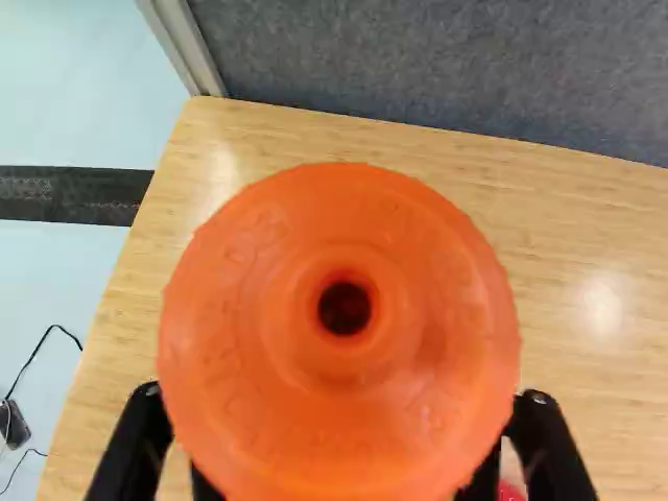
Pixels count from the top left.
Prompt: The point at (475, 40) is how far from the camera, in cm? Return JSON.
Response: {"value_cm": 23.7}

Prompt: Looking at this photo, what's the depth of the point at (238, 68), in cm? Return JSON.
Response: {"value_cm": 30.1}

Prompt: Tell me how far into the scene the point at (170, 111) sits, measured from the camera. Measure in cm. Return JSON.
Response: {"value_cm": 120.1}

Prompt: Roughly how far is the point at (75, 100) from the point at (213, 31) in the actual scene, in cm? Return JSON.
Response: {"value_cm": 165.9}

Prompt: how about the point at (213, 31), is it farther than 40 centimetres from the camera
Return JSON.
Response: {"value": false}

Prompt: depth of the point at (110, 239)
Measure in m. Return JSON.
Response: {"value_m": 1.023}

